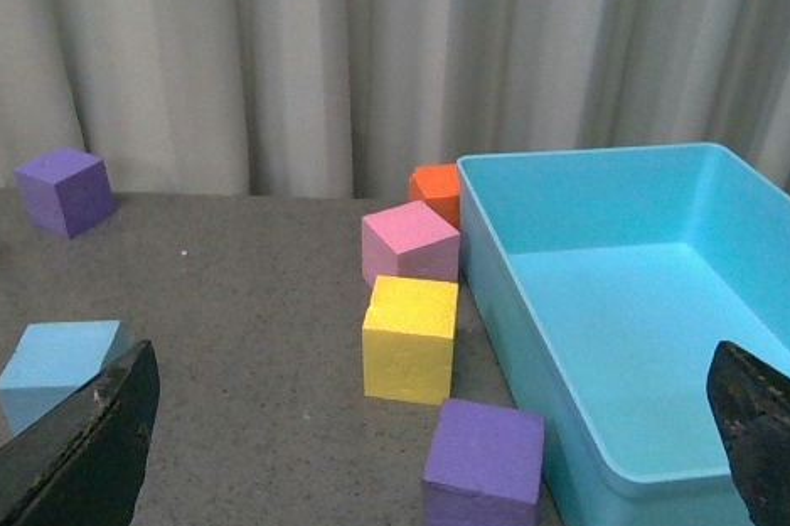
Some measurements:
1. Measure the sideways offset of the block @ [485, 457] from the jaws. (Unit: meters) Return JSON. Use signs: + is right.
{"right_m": 0.05}
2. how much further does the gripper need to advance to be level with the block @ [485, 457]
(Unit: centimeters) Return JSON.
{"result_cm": 16}
